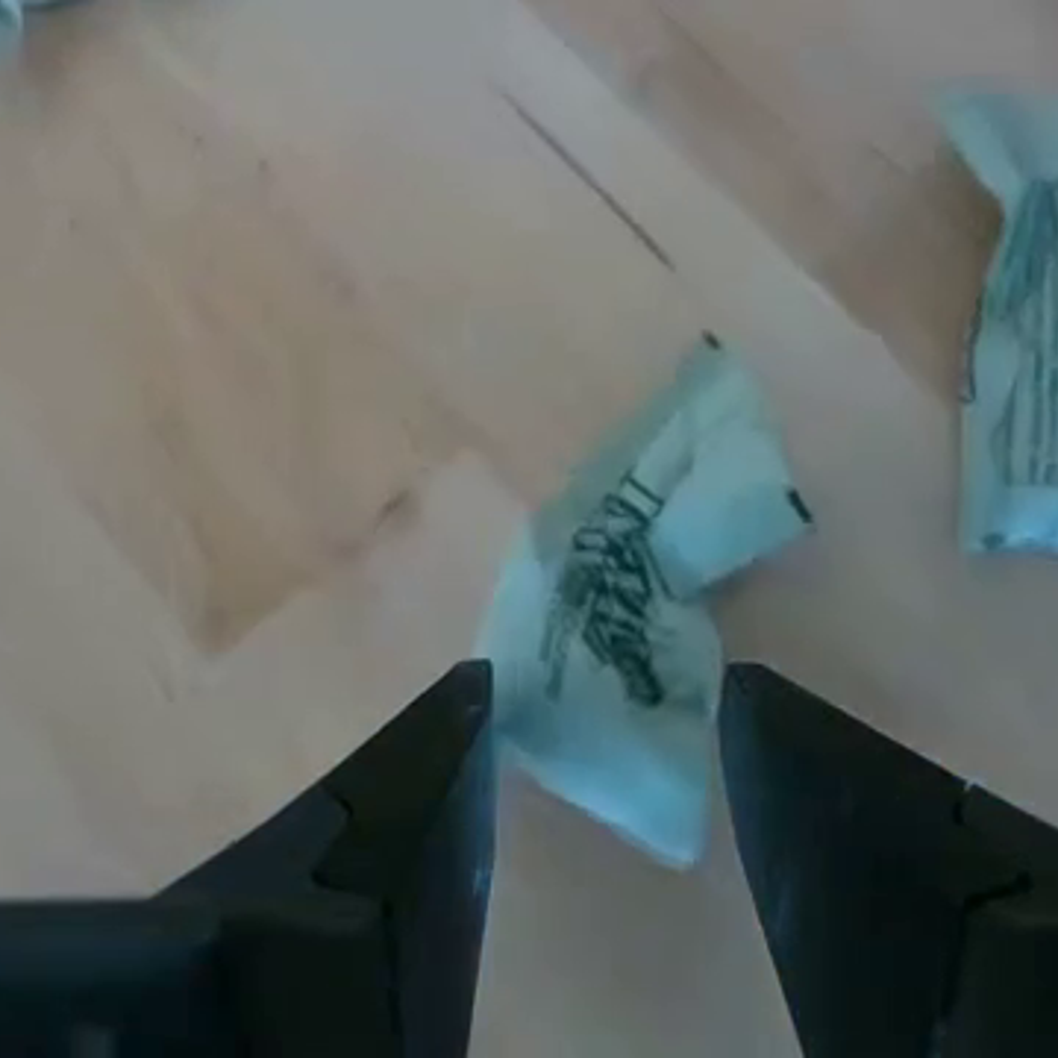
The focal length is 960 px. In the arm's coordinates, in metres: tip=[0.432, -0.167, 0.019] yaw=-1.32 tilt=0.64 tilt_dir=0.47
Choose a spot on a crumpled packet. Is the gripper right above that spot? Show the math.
Crumpled packet: pixel (633, 601)
Spot straight below the gripper: (613, 704)
Gap right in the picture ~ 0.003 m
Gap up in the picture ~ 0.011 m
Picture right, in the arm's axes = (cos(yaw), sin(yaw)) = (cos(-1.32), sin(-1.32)) = (0.248, -0.969)
Picture up, in the arm's axes = (-sin(yaw), cos(yaw)) = (0.969, 0.248)
Move = gap right * picture right + gap up * picture up = 0.003 * (0.248, -0.969) + 0.011 * (0.969, 0.248) = (0.011, 0.000) m
New position = tip + move = (0.432, -0.167) + (0.011, 0.000) = (0.443, -0.167) m
Length of the move = sqrt(0.011**2 + 0.000**2) = 0.011 m
Lined up (within 0.02 m)? 0.011 < 0.02, so yes
